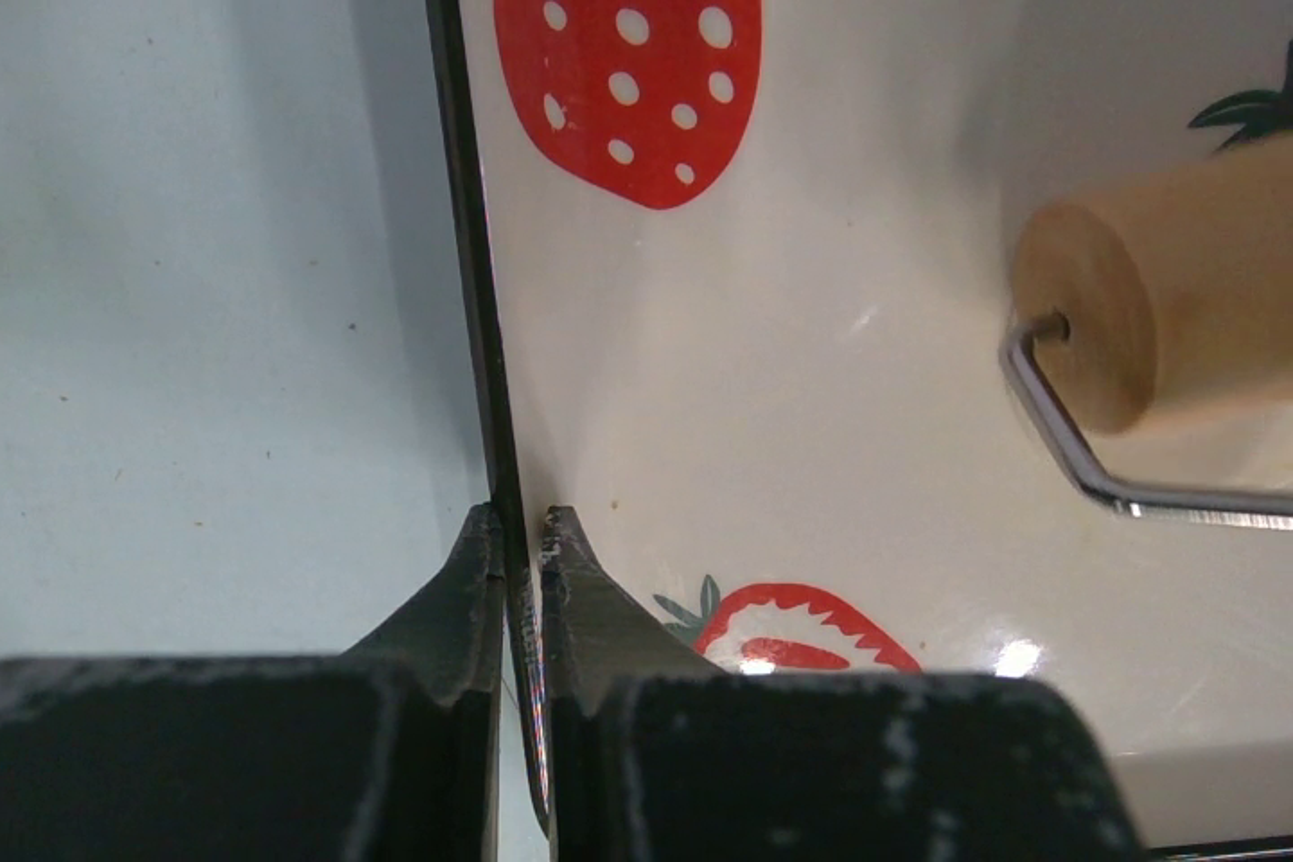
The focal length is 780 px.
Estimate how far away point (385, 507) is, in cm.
16.1
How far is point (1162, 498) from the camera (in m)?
0.153
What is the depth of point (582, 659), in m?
0.078
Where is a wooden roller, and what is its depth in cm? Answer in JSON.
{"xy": [1157, 255], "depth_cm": 11.3}
